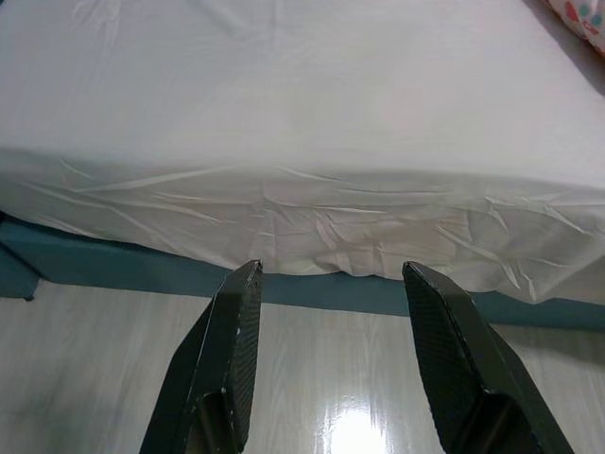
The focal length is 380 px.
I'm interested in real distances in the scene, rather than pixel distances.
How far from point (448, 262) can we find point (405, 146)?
19.9 cm

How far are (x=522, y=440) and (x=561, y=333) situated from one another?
953 millimetres

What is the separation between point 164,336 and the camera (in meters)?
0.73

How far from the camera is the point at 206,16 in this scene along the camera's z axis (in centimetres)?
58.1

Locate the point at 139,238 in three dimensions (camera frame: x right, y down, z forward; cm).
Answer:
(-24.2, 2.4, 54.2)

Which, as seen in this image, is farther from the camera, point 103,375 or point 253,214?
point 103,375

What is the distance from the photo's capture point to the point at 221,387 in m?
0.07

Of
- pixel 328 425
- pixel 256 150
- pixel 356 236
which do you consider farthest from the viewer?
pixel 328 425

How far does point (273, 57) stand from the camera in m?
0.53

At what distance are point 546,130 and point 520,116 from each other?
35 millimetres

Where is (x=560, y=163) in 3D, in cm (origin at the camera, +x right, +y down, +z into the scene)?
(29.7, -6.9, 44.4)

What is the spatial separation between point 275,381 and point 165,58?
0.58 meters

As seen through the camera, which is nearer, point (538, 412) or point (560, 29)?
point (538, 412)

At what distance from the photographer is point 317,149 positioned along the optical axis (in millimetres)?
439

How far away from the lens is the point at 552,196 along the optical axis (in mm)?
441

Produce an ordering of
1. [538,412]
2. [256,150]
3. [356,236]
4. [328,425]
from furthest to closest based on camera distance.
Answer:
[328,425]
[356,236]
[256,150]
[538,412]

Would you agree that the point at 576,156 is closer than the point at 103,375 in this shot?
Yes

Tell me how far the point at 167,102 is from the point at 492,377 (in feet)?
1.62

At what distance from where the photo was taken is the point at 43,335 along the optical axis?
0.71m

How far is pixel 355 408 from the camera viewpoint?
70.3 cm

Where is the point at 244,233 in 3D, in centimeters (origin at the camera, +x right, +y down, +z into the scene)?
(-8.4, 1.5, 51.0)

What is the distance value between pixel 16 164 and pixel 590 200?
2.244ft

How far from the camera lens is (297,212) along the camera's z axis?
469 millimetres
